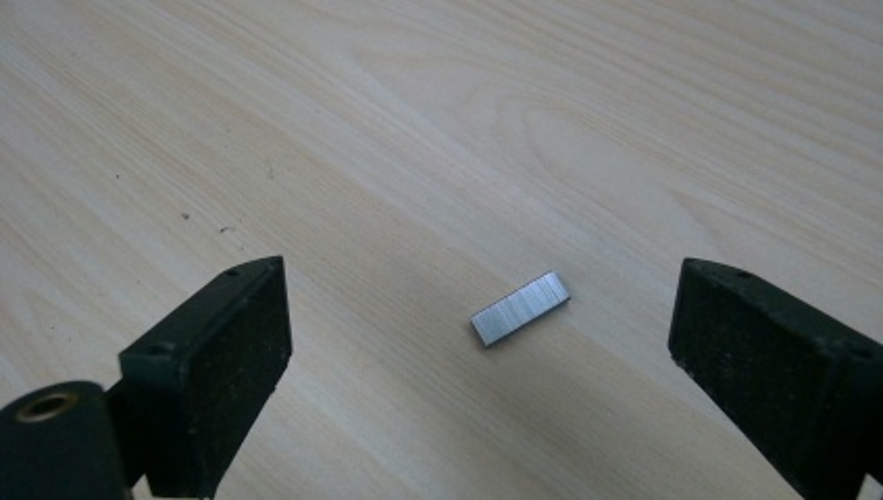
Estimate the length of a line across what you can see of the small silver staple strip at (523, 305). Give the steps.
Actual size ≈ 3.5 cm
Edges: (477, 333), (560, 284)
Size in the image = √((560 - 477)² + (333 - 284)²) = 96 px
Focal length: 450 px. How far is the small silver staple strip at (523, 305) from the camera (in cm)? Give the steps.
Distance from the camera = focal length · actual size / size in the image = 450 · 3.5 / 96 = 16.4 cm
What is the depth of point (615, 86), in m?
0.199
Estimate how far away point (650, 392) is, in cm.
15.9
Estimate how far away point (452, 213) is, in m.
0.188
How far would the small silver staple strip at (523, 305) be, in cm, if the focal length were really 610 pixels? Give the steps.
Distance from the camera = focal length · actual size / size in the image = 610 · 3.5 / 96 = 22.2 cm
